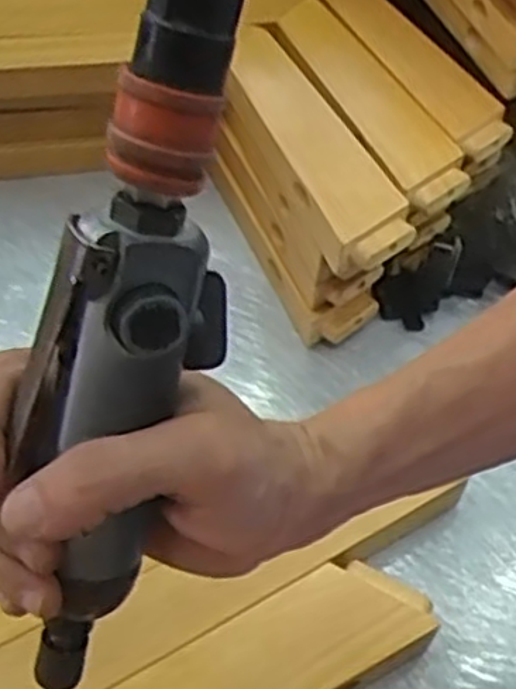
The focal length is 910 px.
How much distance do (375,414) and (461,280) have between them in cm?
42.7

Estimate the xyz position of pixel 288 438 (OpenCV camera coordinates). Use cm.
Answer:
(1.0, 3.1, 30.0)

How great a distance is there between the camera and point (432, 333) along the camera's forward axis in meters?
0.71

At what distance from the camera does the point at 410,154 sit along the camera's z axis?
0.69m

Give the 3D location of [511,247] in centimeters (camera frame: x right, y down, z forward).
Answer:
(19.4, -7.3, 72.1)

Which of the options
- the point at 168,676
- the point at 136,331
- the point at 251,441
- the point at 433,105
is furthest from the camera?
the point at 433,105

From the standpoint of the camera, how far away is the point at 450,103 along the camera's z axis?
0.73m

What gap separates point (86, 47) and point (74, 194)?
0.12 m

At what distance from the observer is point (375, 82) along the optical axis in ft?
2.46

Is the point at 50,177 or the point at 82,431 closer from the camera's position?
the point at 82,431

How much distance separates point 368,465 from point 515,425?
0.205 feet

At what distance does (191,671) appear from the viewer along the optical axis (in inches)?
17.95

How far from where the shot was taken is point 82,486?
0.814ft

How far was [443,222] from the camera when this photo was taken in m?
0.72

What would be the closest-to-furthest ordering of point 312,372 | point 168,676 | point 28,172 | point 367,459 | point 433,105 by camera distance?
point 367,459
point 168,676
point 312,372
point 433,105
point 28,172

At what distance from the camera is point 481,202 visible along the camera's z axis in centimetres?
75.2

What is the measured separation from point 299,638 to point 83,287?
29.8 centimetres

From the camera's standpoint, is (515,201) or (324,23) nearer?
(515,201)

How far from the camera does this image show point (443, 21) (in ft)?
2.70

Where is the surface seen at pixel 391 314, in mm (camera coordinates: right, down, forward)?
(101, -22, 709)

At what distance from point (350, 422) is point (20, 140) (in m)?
0.57

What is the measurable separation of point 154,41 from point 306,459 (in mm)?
139

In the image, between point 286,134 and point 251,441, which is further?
point 286,134
